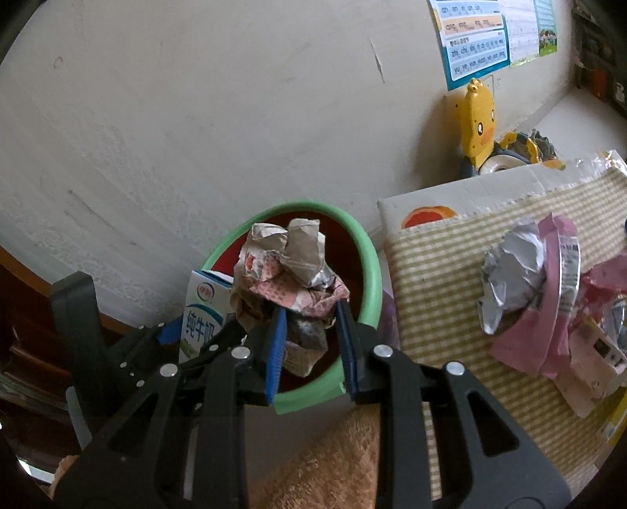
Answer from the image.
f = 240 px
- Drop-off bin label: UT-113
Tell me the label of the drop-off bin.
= The drop-off bin's label is UT-113.
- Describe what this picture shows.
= A black gripper with blue-lined fingers holds crumpled paper over a round green-rimmed bin, beside a checked cloth with pink and silver wrappers on it and a wall with a calendar.
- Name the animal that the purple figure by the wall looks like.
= The figure by the wall is yellow, not purple, and it looks like a duck or chick.
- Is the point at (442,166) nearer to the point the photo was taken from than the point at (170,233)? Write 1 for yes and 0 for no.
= 0
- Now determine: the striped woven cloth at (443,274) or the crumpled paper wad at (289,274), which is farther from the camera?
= striped woven cloth
